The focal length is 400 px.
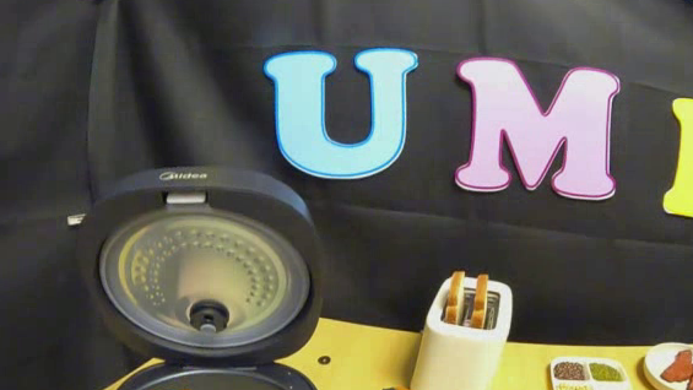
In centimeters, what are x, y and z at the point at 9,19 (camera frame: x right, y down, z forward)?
(-75.7, -49.9, 57.0)

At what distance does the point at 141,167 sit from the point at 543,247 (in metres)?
0.957

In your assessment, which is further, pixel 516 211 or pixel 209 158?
pixel 209 158

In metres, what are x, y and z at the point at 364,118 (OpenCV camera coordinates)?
(0.041, -0.180, 0.799)

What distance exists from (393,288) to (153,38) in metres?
0.900

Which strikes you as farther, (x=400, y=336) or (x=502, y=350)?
(x=400, y=336)

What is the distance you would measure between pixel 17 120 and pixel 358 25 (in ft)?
2.658

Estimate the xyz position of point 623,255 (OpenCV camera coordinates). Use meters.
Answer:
(0.604, 0.132, 0.682)

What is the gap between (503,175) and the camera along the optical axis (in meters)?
0.746

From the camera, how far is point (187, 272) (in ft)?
1.098

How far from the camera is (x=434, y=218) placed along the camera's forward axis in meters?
0.789

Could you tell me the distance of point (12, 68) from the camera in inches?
24.12

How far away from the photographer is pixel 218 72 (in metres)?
0.860

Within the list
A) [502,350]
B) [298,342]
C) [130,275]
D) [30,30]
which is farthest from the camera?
[30,30]

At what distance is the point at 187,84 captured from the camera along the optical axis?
852mm

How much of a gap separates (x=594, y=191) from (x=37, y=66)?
1.286 m

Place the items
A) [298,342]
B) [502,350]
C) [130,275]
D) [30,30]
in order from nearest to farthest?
[130,275] < [298,342] < [502,350] < [30,30]

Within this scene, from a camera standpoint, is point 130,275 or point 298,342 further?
point 298,342

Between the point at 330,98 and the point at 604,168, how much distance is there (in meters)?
0.603

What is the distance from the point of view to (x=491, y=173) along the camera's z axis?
75.2cm

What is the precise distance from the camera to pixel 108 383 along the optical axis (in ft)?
2.791

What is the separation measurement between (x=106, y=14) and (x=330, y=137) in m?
0.766

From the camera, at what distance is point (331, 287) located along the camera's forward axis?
2.813 ft
